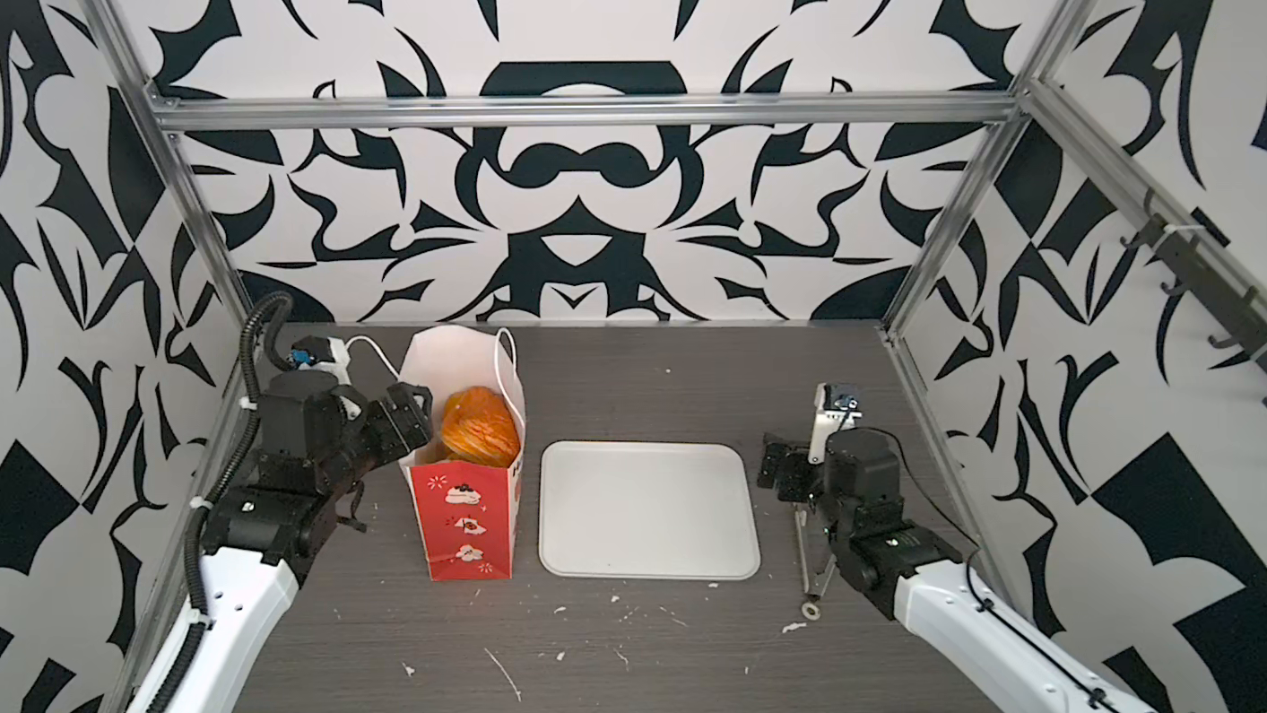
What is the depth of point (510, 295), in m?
1.228
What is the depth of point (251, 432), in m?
0.559
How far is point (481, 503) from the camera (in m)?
0.794
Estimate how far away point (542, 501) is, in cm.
99.1
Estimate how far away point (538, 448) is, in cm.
104.5
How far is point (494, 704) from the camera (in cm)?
83.0
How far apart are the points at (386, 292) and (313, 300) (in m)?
0.135
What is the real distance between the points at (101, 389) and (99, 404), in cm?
1.9
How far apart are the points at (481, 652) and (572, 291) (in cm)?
64.2
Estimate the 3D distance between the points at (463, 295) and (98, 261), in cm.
55.5
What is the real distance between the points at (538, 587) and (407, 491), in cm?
27.3
